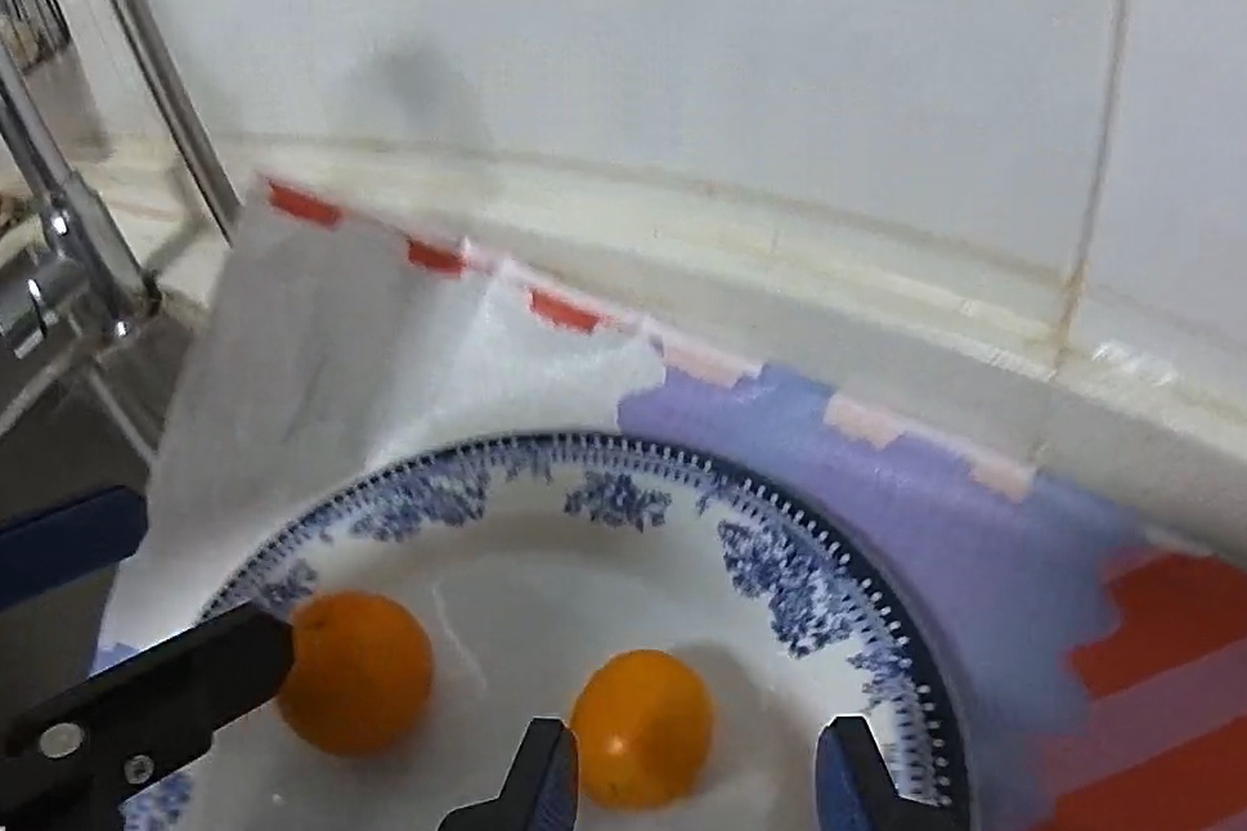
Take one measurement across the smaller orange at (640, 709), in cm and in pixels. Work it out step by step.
Actual span ≈ 3.5 cm
Endpoints: (629, 651), (661, 808)
Span in the image = sqrt((661 - 629)^2 + (808 - 651)^2) = 160 px
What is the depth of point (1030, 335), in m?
0.191
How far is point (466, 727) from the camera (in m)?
0.190
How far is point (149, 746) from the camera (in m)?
0.097
